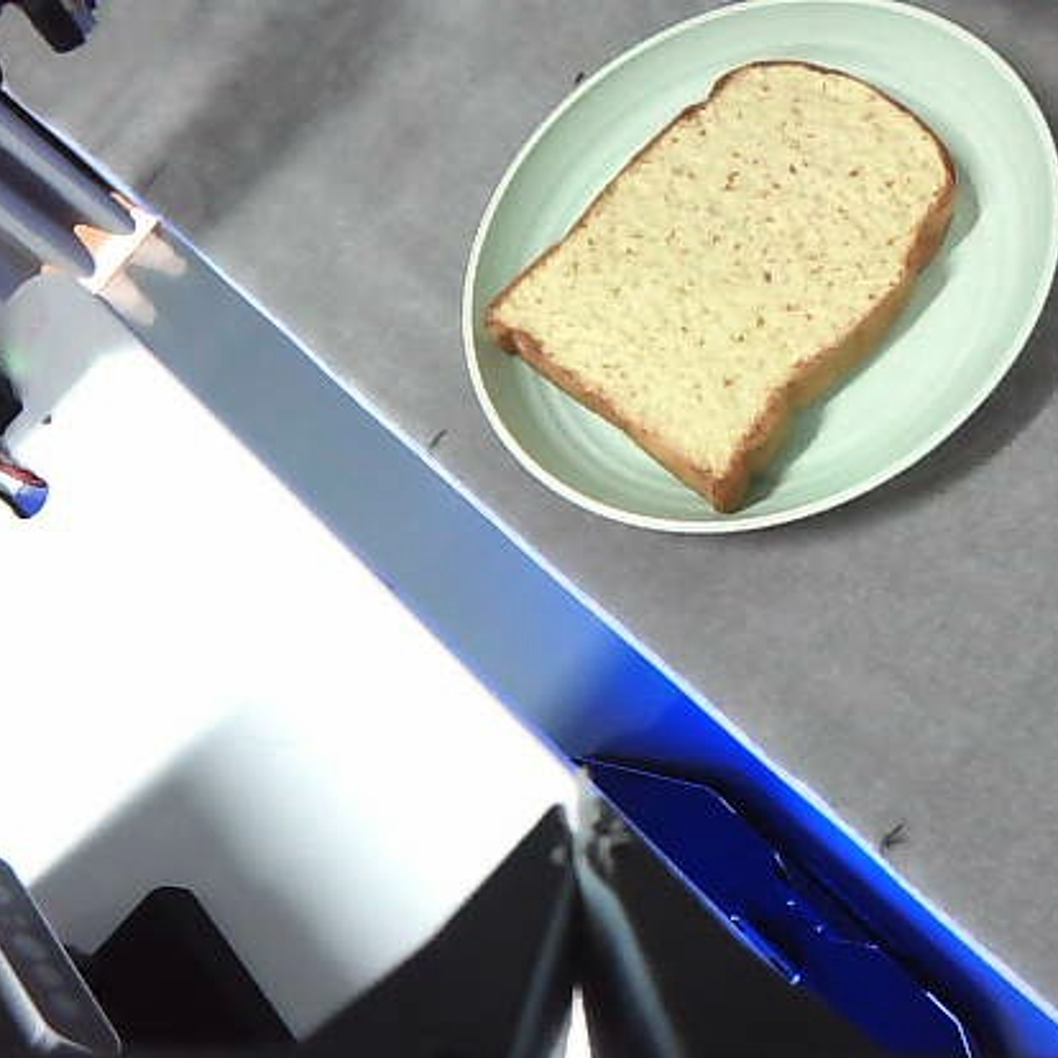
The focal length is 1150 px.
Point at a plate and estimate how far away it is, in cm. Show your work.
Location: (997, 333)
Edges: (481, 403), (1045, 121)
Size in pixels = sqrt((1045 - 481)^2 + (403 - 121)^2) = 631 px
Real size: about 19.9 cm
Depth = focal length * real size / size in pixels = 1150 * 19.9 / 631 = 36.3 cm
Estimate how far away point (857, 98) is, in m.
0.39
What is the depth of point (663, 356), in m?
0.38
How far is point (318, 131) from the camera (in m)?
0.51
